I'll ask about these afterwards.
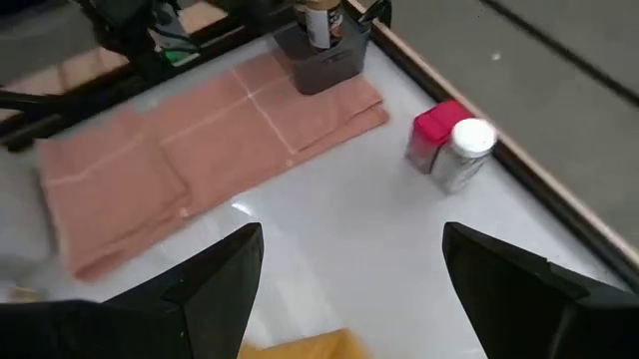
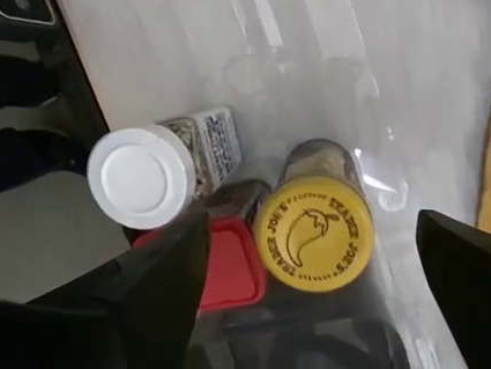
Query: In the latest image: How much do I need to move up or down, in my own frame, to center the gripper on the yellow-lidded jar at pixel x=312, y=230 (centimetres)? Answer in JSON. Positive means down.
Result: {"down_cm": 2.5}
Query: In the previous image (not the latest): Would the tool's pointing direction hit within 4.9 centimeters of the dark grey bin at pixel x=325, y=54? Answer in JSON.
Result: {"answer": false}
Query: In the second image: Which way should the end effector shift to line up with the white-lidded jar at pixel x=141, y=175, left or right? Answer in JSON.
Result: {"answer": "left"}
